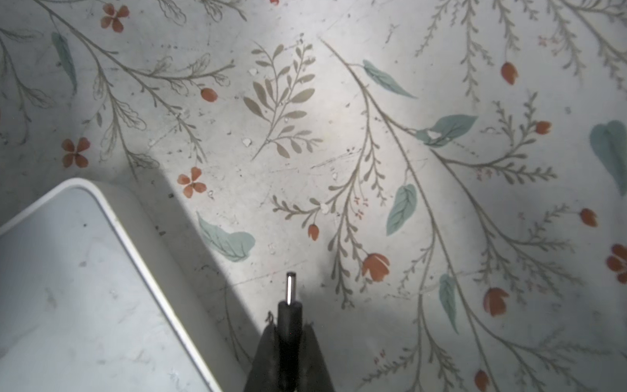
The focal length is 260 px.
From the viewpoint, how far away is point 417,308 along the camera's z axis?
0.389 ft

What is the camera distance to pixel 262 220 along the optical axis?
0.375ft

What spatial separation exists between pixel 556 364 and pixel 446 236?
0.067 metres

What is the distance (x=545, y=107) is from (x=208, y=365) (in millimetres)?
176

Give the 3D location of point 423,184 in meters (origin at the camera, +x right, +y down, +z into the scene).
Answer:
(0.049, -0.005, 0.122)

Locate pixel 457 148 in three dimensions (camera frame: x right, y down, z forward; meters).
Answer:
(0.064, -0.020, 0.125)

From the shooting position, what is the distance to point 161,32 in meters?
0.115

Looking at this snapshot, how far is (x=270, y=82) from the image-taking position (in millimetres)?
119

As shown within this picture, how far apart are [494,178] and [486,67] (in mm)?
49

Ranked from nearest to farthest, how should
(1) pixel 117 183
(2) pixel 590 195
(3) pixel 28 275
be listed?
(3) pixel 28 275 → (1) pixel 117 183 → (2) pixel 590 195

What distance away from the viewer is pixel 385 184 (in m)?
0.121

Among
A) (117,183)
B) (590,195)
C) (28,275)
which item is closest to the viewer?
(28,275)

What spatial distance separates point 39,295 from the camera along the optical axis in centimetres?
8.5

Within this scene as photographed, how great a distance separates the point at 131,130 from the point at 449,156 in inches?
5.69

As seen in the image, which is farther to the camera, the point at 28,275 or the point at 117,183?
the point at 117,183

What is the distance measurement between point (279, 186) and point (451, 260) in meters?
0.082

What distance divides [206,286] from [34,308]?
0.191 feet

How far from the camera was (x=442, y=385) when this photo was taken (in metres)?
0.117

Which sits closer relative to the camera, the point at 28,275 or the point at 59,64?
the point at 28,275

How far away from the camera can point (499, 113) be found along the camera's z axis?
0.420ft

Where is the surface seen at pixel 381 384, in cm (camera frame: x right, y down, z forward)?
(2.8, 7.4, 11.5)

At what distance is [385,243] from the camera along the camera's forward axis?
4.69 inches
